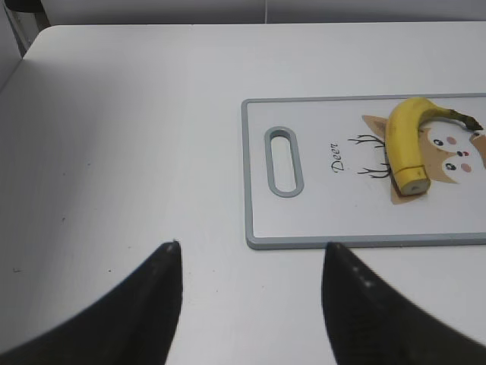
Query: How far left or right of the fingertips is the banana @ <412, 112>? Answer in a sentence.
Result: The side-to-side move that centers the gripper on the banana @ <412, 112> is 19.7 cm right.
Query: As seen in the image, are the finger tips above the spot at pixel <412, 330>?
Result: Yes.
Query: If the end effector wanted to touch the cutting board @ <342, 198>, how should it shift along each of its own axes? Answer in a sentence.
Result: Measured from the fingertips in the end effector's frame, the cutting board @ <342, 198> lies 10.2 cm right, 10.0 cm down and 27.4 cm forward.
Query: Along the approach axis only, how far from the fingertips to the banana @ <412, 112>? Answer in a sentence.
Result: The fingertips would draw even with the banana @ <412, 112> after a forward move of 34.9 cm.
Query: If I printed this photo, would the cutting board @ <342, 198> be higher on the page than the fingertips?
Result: Yes.
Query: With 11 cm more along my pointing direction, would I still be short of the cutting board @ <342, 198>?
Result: Yes.
